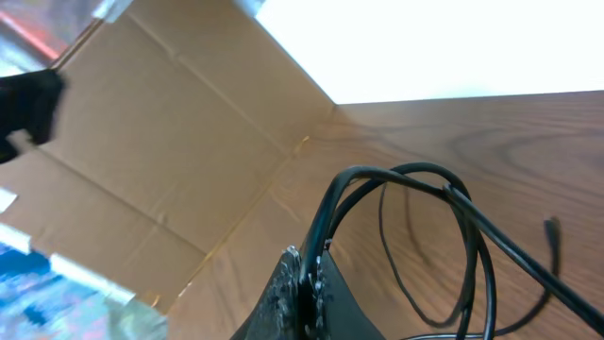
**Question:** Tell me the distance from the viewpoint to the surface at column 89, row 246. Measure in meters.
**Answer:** 0.807 meters

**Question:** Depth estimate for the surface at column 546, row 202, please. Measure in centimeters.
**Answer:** 32.2 centimeters

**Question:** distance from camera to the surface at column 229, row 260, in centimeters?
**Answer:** 80.9 centimeters

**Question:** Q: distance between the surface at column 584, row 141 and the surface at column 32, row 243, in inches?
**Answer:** 43.1 inches

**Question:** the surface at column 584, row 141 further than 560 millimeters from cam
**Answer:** Nope

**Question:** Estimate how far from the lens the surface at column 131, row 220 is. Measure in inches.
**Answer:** 32.7 inches

